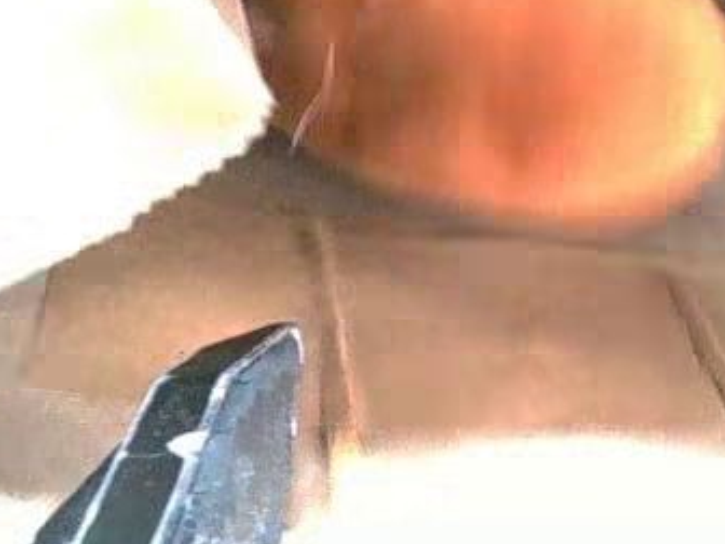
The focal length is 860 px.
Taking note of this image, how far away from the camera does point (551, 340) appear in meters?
0.146

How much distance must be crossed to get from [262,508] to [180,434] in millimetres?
17

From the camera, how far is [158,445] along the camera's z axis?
0.246ft

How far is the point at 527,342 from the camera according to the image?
14.5 cm

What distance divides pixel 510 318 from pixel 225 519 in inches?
3.24

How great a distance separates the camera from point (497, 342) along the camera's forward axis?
143 millimetres

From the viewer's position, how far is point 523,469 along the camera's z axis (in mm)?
129

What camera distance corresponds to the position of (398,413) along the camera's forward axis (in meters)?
0.129

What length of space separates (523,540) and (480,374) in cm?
2.7

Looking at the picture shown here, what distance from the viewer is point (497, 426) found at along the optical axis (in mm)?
132

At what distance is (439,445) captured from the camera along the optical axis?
12.7cm

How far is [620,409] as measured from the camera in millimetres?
140

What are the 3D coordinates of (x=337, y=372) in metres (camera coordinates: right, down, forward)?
(-0.003, 0.015, 0.130)

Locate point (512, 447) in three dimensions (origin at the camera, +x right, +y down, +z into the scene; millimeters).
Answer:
(23, 27, 131)

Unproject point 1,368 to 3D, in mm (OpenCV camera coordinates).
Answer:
(-43, 11, 106)
